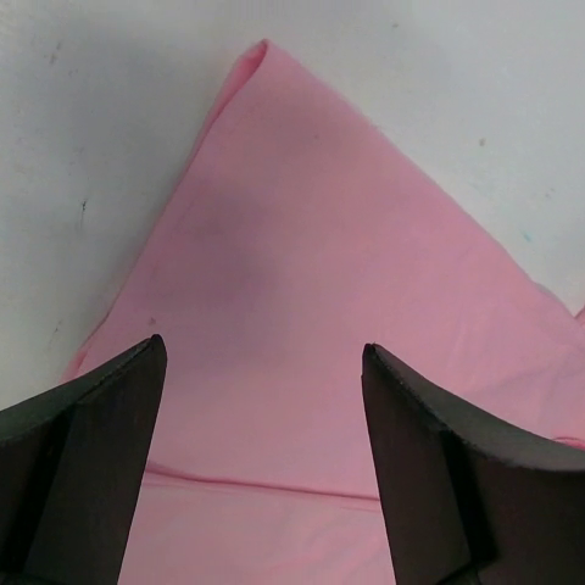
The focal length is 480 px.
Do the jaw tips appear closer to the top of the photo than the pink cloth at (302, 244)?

no

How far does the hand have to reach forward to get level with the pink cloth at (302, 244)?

99 mm

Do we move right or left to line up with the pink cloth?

right

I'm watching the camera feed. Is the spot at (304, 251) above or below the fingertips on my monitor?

above

